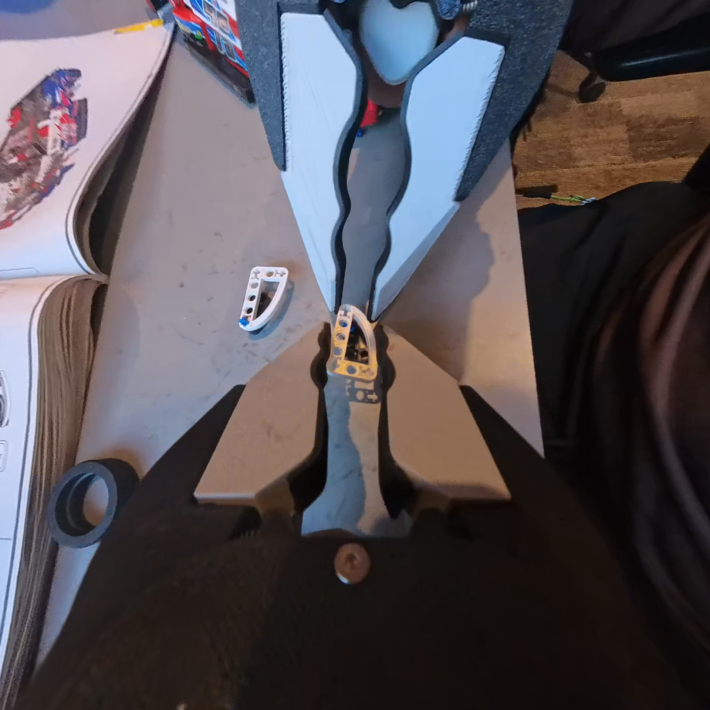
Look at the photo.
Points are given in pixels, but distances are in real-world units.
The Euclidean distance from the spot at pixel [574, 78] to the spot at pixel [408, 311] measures one hundred forty-one centimetres.
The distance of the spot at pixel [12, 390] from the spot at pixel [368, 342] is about twenty centimetres.
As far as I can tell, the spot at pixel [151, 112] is twenty-four centimetres from the camera.
